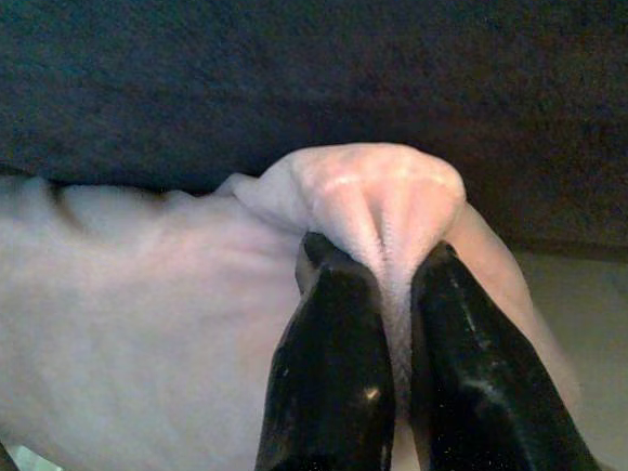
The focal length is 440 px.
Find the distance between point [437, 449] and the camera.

6.7 centimetres

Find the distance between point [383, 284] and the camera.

7.6 centimetres

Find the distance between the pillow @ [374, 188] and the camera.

8.7 centimetres

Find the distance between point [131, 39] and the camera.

10.2 centimetres

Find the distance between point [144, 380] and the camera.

14.8 centimetres

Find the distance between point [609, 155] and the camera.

11.2 centimetres

